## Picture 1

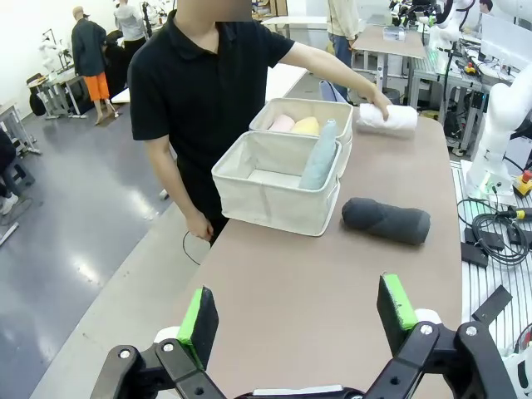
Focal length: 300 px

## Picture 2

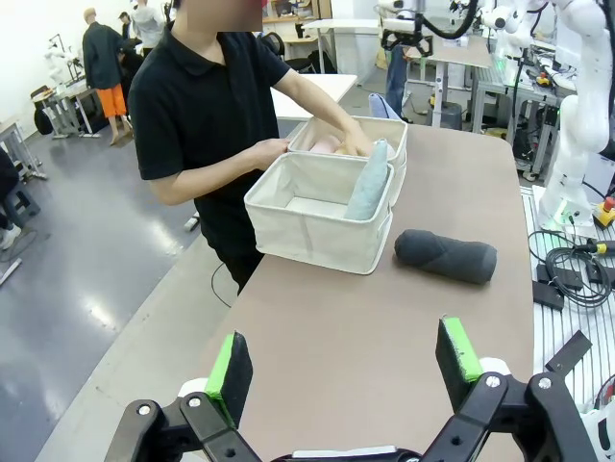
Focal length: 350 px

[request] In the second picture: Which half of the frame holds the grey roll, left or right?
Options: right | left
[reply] right
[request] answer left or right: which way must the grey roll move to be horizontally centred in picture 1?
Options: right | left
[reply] left
